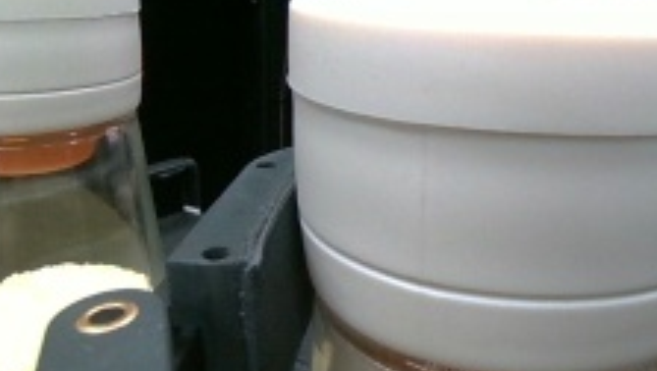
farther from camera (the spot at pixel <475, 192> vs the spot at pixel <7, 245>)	the spot at pixel <7, 245>
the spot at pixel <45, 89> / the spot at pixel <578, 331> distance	12.2 centimeters
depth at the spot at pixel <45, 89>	14.5 centimeters
